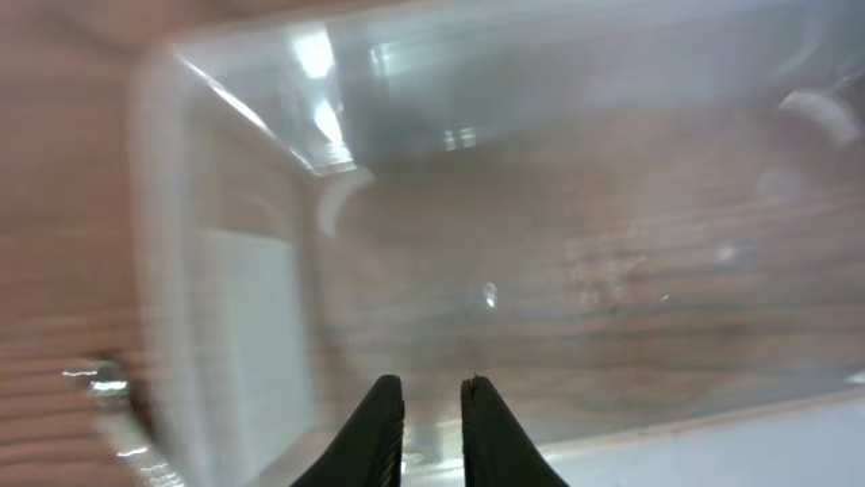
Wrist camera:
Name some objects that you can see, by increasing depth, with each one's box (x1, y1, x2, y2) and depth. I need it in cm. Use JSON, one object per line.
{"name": "silver metal object", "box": [64, 360, 189, 487], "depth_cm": 22.6}
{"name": "clear plastic container", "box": [135, 0, 865, 487], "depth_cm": 22.7}

